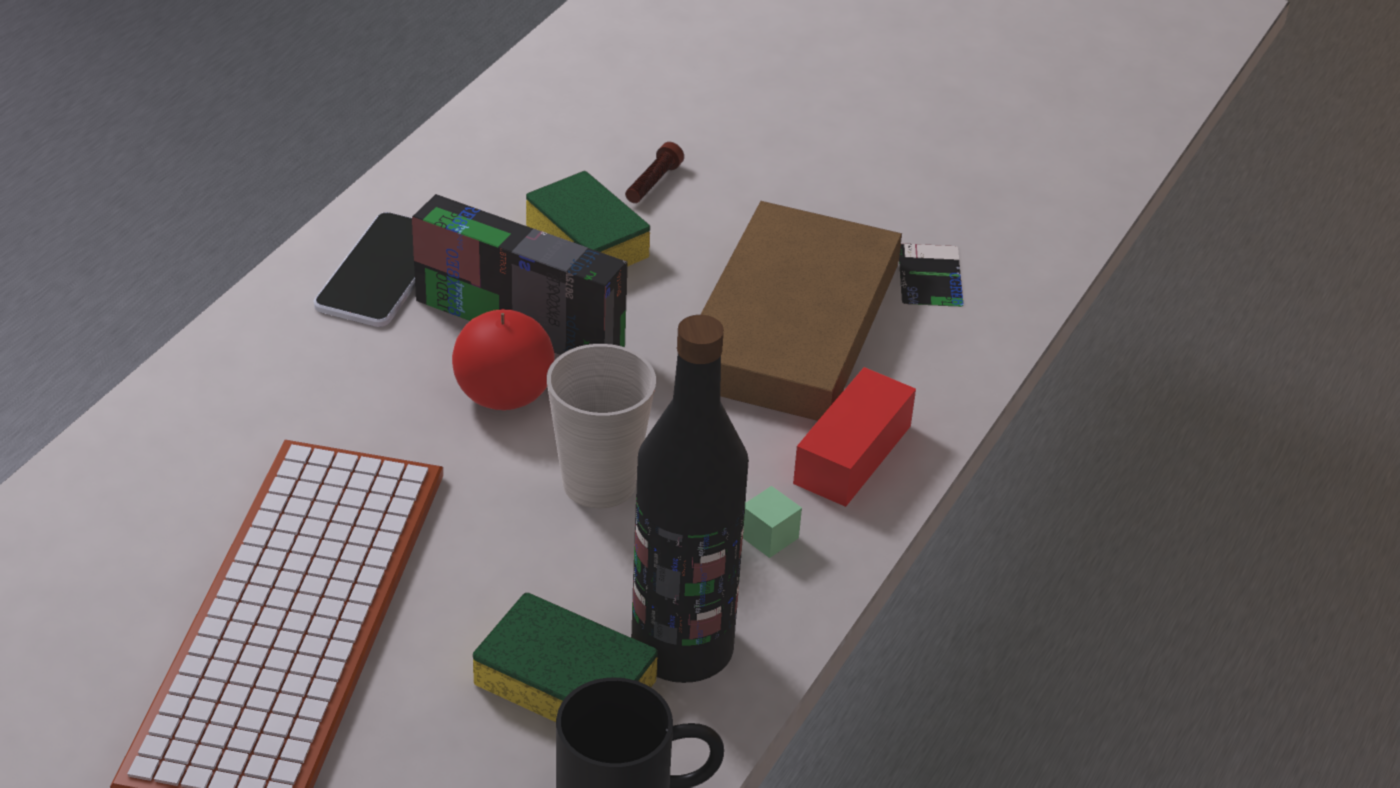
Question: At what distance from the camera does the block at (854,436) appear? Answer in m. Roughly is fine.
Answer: ~1.8 metres

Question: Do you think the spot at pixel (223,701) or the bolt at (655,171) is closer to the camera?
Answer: the spot at pixel (223,701)

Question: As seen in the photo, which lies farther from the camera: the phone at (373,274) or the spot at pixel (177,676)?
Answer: the phone at (373,274)

